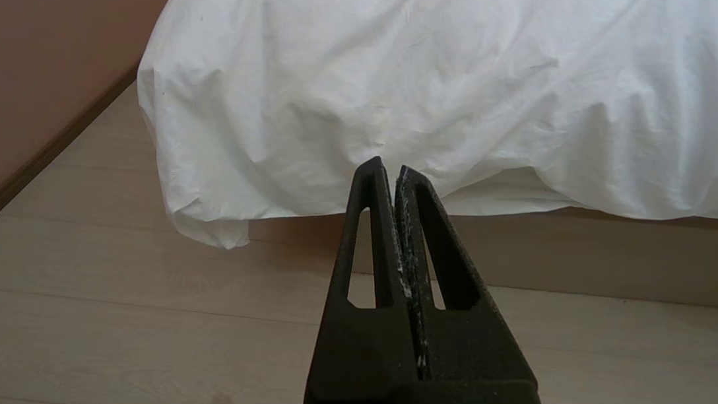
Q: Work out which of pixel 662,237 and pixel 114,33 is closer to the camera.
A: pixel 662,237
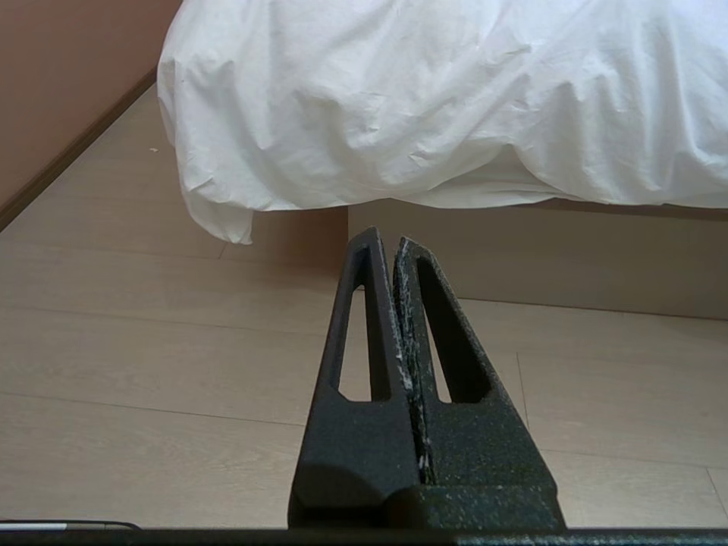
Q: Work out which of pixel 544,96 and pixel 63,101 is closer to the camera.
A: pixel 544,96
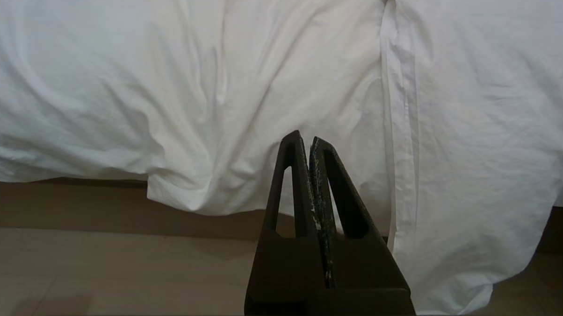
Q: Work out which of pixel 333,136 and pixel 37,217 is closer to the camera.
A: pixel 333,136
